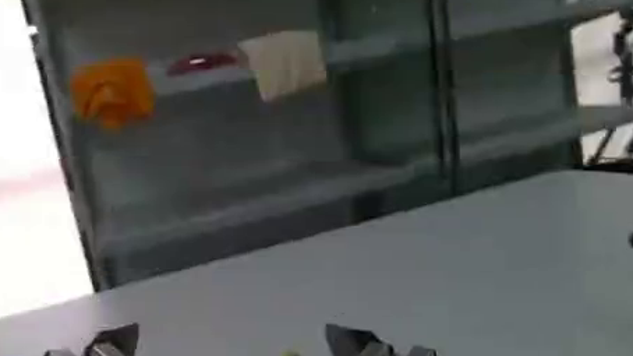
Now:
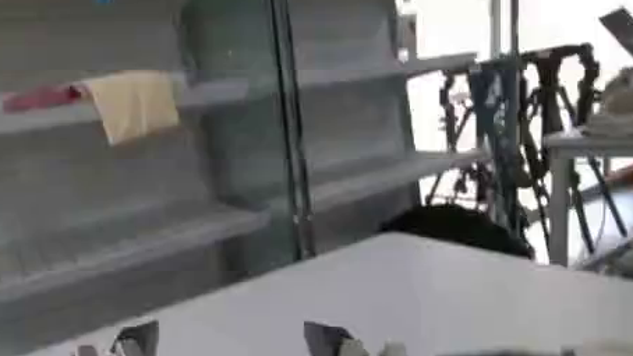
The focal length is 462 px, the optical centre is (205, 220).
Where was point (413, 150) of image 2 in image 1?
[575, 105]
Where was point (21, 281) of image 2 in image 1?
[186, 223]
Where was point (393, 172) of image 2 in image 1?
[552, 128]
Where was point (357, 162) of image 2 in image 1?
[507, 120]
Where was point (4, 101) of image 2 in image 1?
[168, 66]
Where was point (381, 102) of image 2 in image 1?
[539, 53]
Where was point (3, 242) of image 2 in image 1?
[160, 195]
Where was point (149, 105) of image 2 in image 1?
[299, 63]
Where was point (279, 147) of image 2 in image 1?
[427, 100]
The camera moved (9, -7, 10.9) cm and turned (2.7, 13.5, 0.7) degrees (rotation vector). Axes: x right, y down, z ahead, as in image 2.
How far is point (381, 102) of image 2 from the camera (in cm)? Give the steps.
Match in image 1: (539, 53)
Lens distortion: small
Corrected for the turn = (539, 53) rotated by (-2.7, -13.5, -0.7) degrees = (390, 93)
Parallax in x = 390 - 381 = 9 px, too small to triangulate
Depth by eye ~ 192.2 cm
